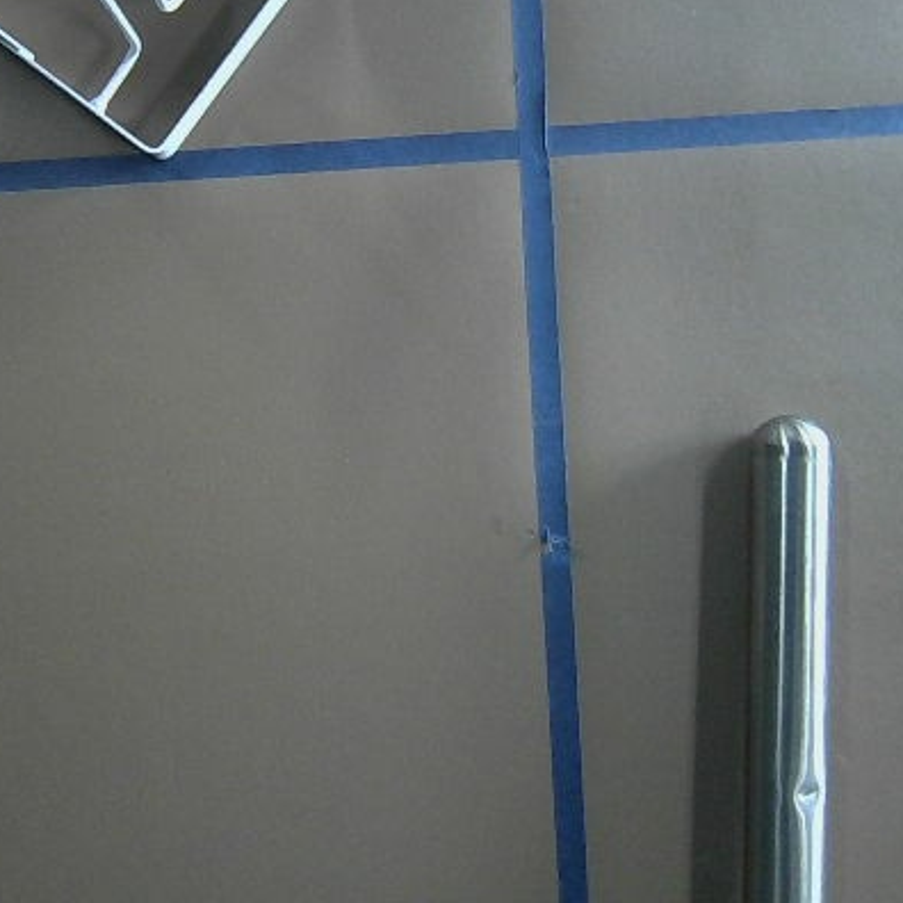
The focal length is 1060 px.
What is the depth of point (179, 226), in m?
0.351
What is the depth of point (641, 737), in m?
0.353
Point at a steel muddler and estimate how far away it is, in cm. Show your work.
Location: (790, 678)
Edge pixels: (752, 659), (829, 661)
Size in pixels = sqrt((829 - 752)^2 + (661 - 659)^2) = 77 px
True size ≈ 2.4 cm
Depth = focal length * true size / size in pixels = 1060 * 2.4 / 77 = 33.0 cm
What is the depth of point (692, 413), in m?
0.350
